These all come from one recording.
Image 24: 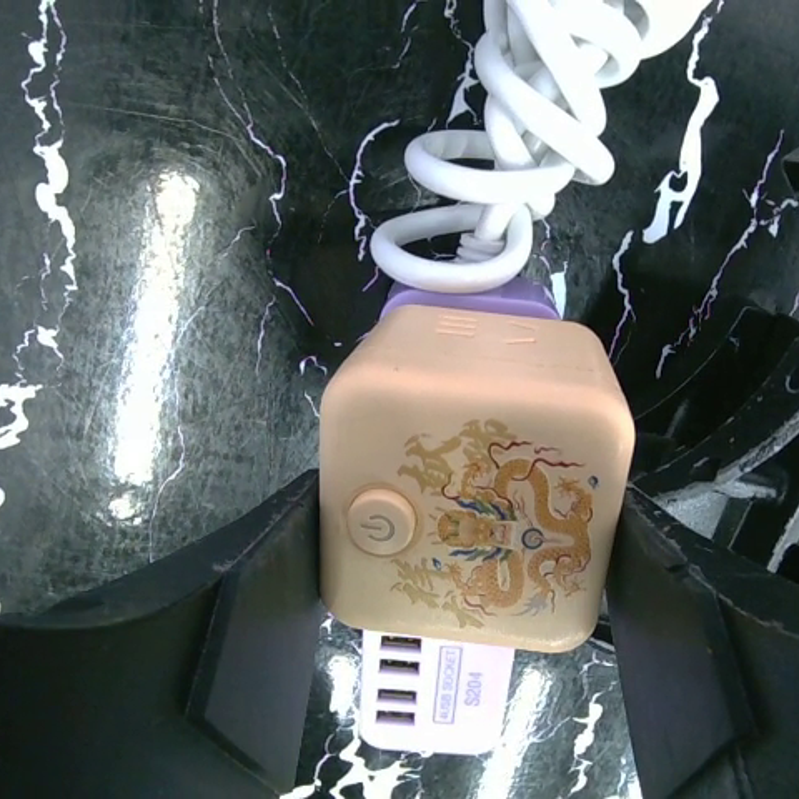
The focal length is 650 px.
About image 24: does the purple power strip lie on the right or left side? Right.
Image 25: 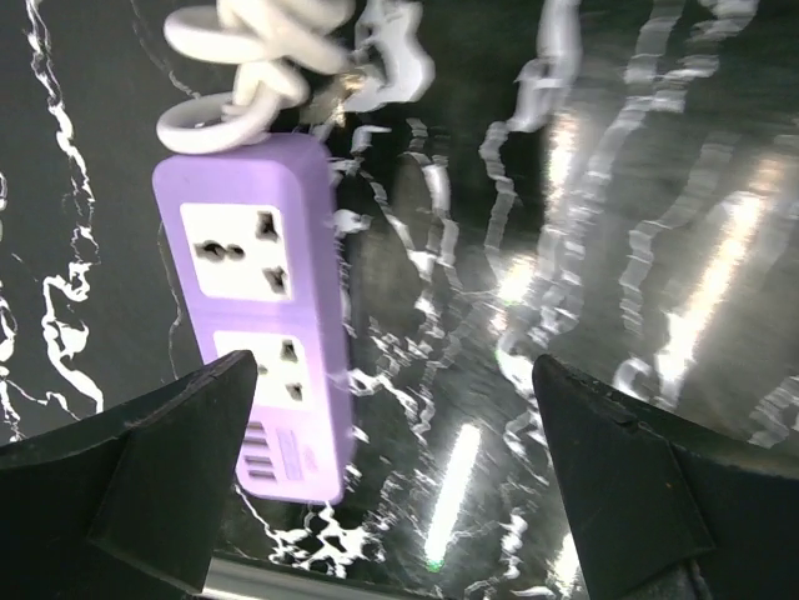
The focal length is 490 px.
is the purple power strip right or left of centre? Left.
